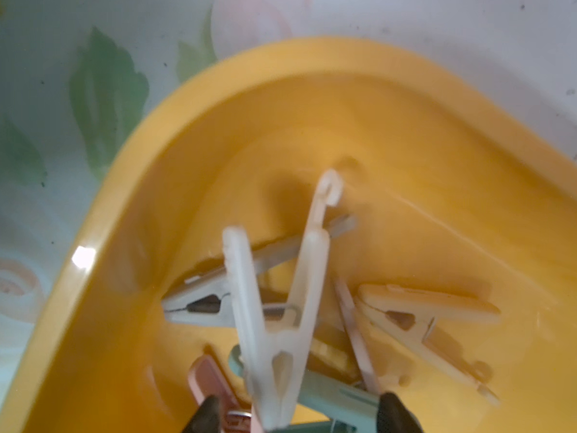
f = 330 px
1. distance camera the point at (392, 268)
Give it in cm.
13.7
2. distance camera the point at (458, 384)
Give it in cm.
14.8
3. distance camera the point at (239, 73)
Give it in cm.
6.3
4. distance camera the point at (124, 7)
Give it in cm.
11.9
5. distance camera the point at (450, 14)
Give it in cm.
12.5
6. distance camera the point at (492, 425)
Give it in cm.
15.3
